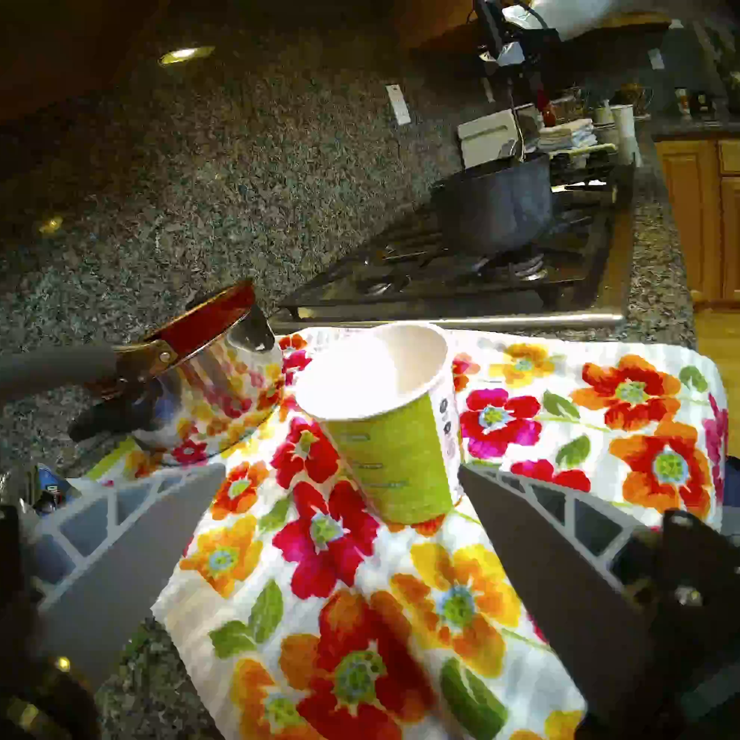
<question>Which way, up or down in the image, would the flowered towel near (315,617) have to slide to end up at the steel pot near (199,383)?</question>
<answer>up</answer>
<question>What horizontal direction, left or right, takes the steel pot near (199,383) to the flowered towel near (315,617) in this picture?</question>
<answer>right</answer>
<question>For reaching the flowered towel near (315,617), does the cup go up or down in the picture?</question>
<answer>down</answer>
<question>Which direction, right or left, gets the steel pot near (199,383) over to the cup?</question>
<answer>right</answer>
